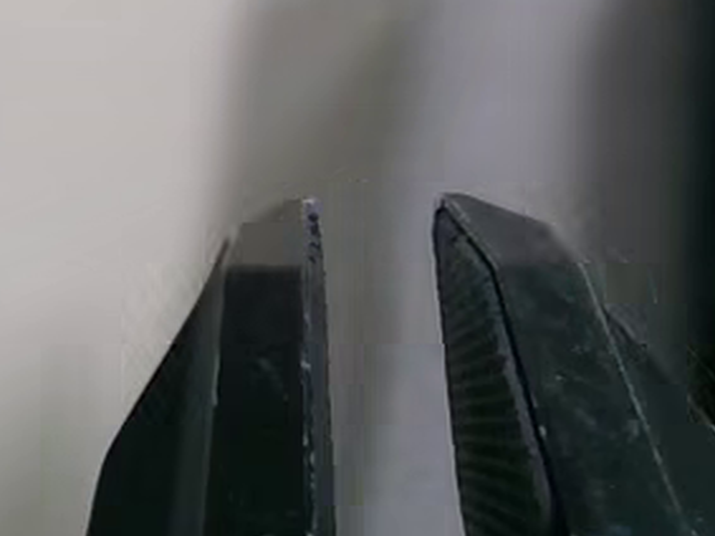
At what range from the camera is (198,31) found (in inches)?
7.00

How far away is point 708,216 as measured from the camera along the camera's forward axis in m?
0.14

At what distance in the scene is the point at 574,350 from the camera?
2.80 inches

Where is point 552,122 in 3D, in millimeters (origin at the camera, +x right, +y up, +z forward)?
(31, 23, 162)

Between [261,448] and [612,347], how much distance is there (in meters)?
0.03

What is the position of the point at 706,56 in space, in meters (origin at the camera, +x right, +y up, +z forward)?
(0.049, 0.030, 0.144)

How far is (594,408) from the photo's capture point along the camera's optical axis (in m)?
0.07

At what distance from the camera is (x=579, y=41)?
16.5cm

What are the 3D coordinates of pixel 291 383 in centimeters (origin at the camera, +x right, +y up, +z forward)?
(-0.4, -0.8, 6.9)

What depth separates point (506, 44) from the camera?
167 millimetres

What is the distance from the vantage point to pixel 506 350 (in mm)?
71

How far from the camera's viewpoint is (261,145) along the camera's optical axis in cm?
17.1

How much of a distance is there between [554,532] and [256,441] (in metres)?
0.02

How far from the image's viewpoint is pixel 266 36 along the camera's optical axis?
17.5 centimetres
